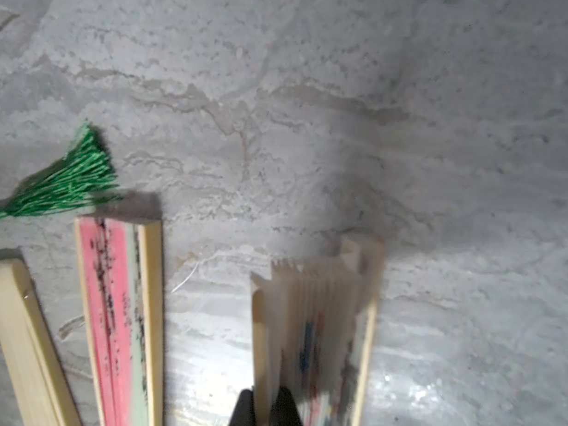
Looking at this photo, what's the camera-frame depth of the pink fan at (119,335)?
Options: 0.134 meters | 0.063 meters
0.134 meters

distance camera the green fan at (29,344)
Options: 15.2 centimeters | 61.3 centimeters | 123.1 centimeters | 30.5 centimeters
15.2 centimeters

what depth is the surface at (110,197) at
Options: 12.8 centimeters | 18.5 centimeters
12.8 centimeters

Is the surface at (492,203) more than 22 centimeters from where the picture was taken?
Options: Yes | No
No

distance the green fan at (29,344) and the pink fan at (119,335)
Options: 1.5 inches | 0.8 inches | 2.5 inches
2.5 inches

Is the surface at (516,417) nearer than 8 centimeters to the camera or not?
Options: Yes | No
No

